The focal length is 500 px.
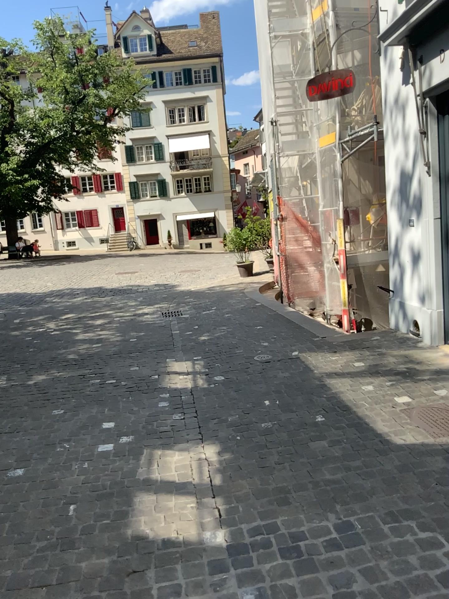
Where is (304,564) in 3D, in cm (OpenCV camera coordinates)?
(33, 112, 211)

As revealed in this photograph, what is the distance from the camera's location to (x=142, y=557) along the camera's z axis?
225cm

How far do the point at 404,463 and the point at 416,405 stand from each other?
2.99ft

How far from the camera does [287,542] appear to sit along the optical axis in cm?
226

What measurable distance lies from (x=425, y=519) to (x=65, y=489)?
195 cm

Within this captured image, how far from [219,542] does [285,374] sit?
96.2 inches

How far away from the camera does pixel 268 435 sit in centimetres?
341

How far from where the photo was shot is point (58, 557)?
90.2 inches

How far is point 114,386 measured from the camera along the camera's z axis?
472cm

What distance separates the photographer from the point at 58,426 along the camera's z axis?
3.86 m

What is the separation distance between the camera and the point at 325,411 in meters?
3.70

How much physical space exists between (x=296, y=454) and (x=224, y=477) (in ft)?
1.61

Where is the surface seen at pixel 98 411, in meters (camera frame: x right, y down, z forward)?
(-1.04, 0.93, 4.09)

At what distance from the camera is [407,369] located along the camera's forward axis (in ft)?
14.6

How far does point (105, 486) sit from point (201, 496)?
59 cm

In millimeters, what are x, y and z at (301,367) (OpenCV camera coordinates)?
(736, 672, 4820)

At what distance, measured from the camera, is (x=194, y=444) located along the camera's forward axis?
3385 millimetres
